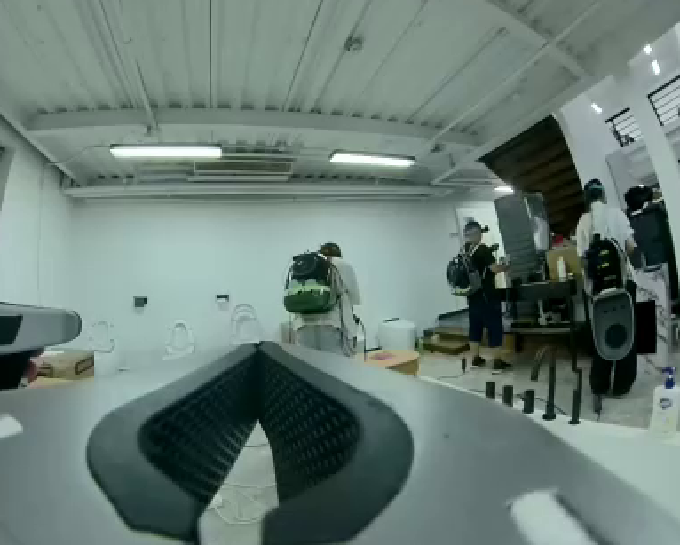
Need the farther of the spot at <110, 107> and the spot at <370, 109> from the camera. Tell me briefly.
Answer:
I think the spot at <370, 109>.
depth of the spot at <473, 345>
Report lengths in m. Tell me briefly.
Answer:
About 3.19 metres.
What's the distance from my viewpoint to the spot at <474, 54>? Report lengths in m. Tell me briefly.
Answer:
Looks like 1.92 metres.
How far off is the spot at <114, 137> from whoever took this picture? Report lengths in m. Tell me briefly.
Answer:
Estimated at 1.95 metres.
